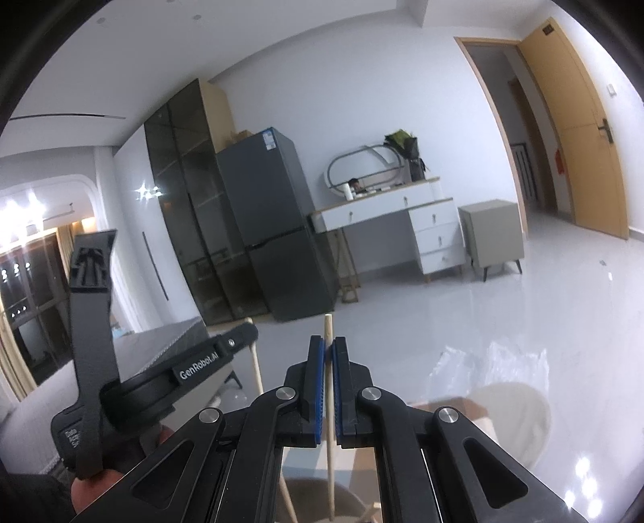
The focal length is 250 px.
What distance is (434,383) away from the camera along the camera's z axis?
834 millimetres

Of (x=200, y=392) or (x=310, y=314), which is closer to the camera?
(x=200, y=392)

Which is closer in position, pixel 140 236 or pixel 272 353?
pixel 272 353

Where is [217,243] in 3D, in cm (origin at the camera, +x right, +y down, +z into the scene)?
(-92.7, -30.0, 191.0)

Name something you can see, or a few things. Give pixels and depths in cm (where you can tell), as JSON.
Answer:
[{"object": "round white stool", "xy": [511, 419], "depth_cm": 38.5}, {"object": "grey utensil holder", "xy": [310, 499]}]

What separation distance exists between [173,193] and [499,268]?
2.774m

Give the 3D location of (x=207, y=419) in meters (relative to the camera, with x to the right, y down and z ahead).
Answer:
(-0.038, 0.044, 0.062)

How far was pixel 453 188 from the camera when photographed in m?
1.799

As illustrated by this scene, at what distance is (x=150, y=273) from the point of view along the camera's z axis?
2175 millimetres

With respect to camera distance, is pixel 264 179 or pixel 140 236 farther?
pixel 140 236

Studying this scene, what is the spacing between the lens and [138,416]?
65 millimetres

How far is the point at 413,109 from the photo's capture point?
5.396ft

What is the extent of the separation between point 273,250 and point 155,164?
1.564 m

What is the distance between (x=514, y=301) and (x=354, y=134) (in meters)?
1.728

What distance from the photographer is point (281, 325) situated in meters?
1.873

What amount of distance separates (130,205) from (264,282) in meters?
1.870

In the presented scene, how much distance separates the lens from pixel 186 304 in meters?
2.197

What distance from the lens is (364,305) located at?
68.88 inches
